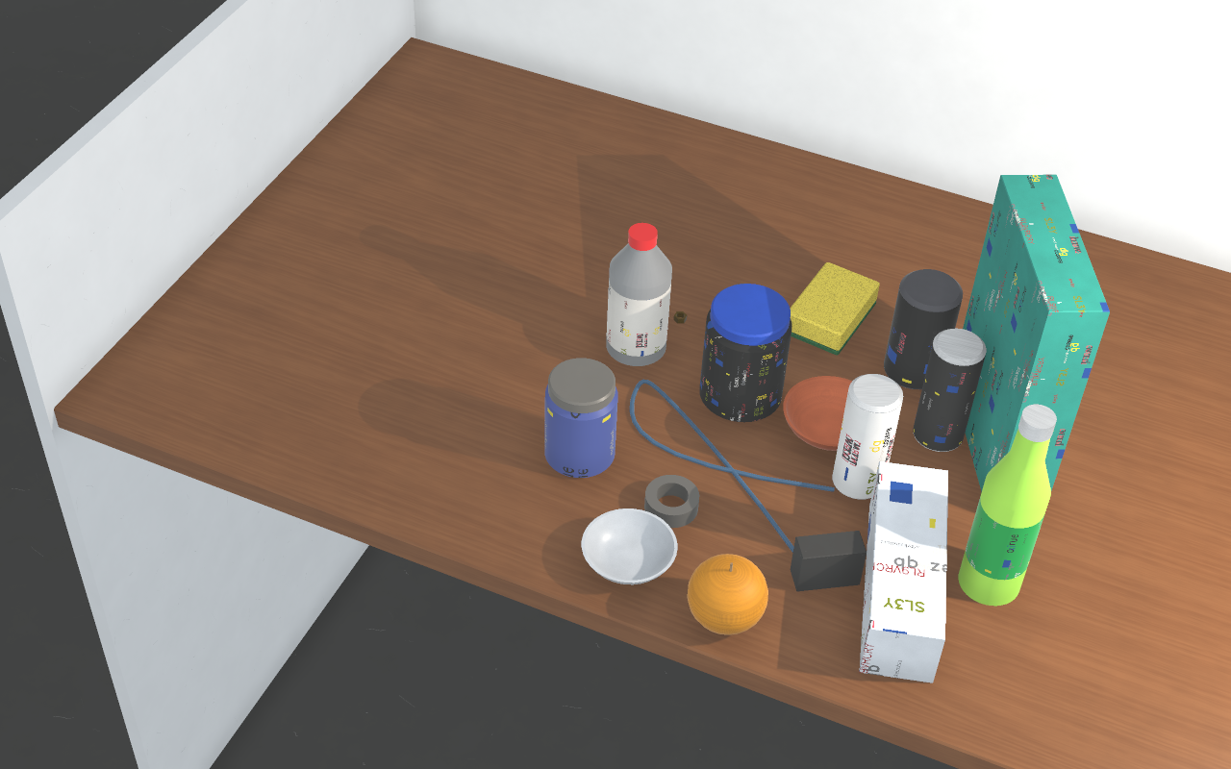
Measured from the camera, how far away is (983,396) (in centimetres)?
172.0

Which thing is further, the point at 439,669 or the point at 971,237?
the point at 439,669

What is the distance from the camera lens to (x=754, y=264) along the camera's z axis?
1.972 m

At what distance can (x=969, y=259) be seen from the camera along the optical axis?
199.3cm

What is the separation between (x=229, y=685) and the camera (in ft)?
7.831

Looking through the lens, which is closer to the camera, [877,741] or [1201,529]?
[1201,529]

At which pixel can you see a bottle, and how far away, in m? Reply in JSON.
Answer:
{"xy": [639, 299], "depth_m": 1.776}

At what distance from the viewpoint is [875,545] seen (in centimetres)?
158.9

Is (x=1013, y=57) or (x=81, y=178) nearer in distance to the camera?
(x=81, y=178)

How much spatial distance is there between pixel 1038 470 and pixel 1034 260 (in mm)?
196

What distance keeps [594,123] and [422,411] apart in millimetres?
546

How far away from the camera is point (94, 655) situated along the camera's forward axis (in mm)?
2543

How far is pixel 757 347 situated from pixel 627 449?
17.4 cm

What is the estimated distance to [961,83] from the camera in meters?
1.999

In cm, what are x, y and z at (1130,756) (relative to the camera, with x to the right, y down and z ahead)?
(46.0, 33.3, 151.4)

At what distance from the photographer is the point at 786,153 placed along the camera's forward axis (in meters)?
2.126

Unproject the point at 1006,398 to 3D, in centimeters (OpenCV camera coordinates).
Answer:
(37.8, 1.3, 164.1)

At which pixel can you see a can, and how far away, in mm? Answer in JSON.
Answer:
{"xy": [919, 323], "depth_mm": 1764}

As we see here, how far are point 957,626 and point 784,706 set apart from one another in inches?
37.30
